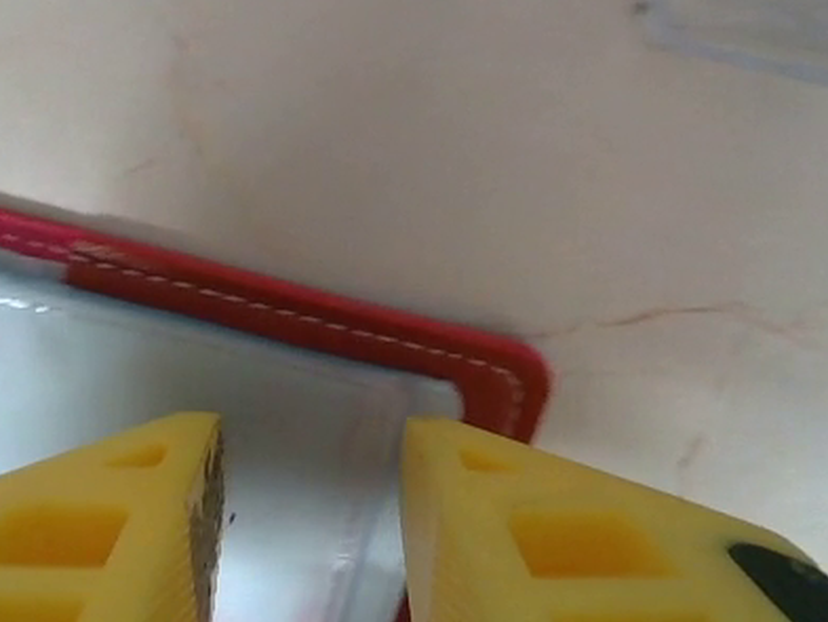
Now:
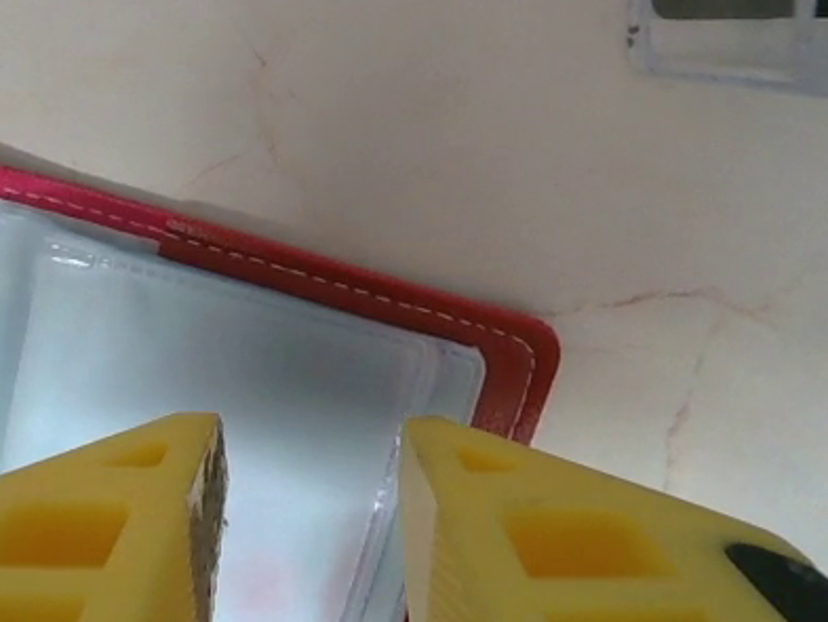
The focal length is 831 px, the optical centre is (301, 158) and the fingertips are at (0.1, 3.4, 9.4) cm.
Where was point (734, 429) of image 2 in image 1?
[757, 459]
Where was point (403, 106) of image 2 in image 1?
[359, 95]
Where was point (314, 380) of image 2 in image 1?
[261, 424]
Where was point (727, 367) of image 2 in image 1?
[751, 392]
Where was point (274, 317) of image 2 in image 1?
[209, 353]
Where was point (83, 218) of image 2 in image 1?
out of view
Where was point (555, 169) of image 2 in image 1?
[546, 168]
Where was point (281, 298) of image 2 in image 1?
[215, 330]
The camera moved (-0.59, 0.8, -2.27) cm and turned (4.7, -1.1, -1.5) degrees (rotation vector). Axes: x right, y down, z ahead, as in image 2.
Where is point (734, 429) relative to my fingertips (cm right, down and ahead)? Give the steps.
Match in image 1: (757, 459)
Lens distortion: small
With the camera's turn undone = (757, 459) rotated by (-4.7, 1.1, 1.5) degrees = (785, 555)
Shift in y = 555 - 429 = 126 px
Pixels from centre = 555 - 158 = 397 px
Depth = (focal length × move down - pixels from centre × move ahead) / shift = (831 × 0.8 - 397 × (-2.27)) / 126 = (664.8 - (-901.19)) / 126 = 1565.99 / 126 = 12.4 cm
Right of the camera = (x - centre x) × depth / focal length = (734 - 301) × 12.4 / 831 = 6.5 cm
Down from the camera = (y - centre y) × depth / focal length = (429 - 158) × 12.4 / 831 = 4.0 cm
From the fingertips = (right, down, depth) - fingertips = (6.5, 4.0, 12.4) - (0.1, 3.4, 9.4) = (6.4, 0.6, 3.0) cm
Between the fingers? no
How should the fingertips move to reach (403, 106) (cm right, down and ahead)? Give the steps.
Match in image 1: (359, 95)
Lens distortion: small
With the camera's turn undone = (359, 95) rotated by (-4.7, 1.1, 1.5) degrees = (376, 165)
Shift in y = 165 - 106 = 59 px
Pixels from centre = 165 - 158 = 7 px
Depth = (focal length × move down - pixels from centre × move ahead) / shift = (831 × 0.8 - 7 × (-2.27)) / 59 = (664.8 - (-15.89)) / 59 = 680.69 / 59 = 11.5 cm
Right of the camera = (x - centre x) × depth / focal length = (403 - 301) × 11.5 / 831 = 1.4 cm
Down from the camera = (y - centre y) × depth / focal length = (106 - 158) × 11.5 / 831 = -0.7 cm
From the fingertips = (right, down, depth) - fingertips = (1.4, -0.7, 11.5) - (0.1, 3.4, 9.4) = (1.3, -4.1, 2.1) cm
Between the fingers? no
